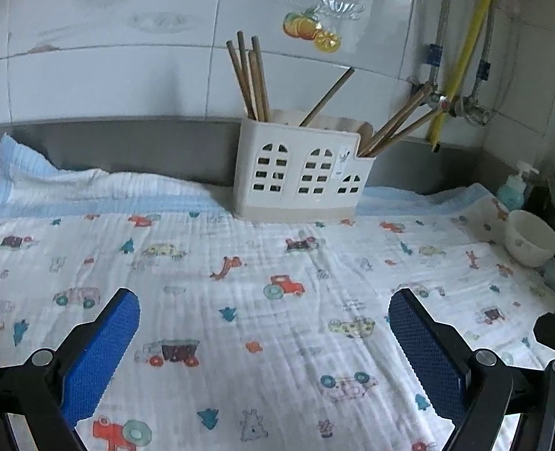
- i need the depth for the surface at [102, 22]
Options: 0.17 metres | 0.31 metres
- 0.31 metres
- Checking: how far is the surface at [345, 330] from my camera right now?
Options: 0.15 metres | 0.08 metres | 0.58 metres | 0.29 metres
- 0.29 metres
- Compute the depth of the surface at [370, 138] in camera coordinates.
Options: 0.41 metres | 0.90 metres | 0.19 metres | 0.09 metres
- 0.41 metres
- camera to the surface at [91, 88] distance pls
Options: 0.36 metres | 0.24 metres | 0.10 metres | 0.15 metres
- 0.36 metres
- Which is closest to the camera between the surface at [144, 13] and the surface at [486, 279]?
Options: the surface at [486, 279] | the surface at [144, 13]
- the surface at [144, 13]
- Range to the surface at [438, 298]?
Options: 0.35 metres | 0.21 metres
- 0.35 metres
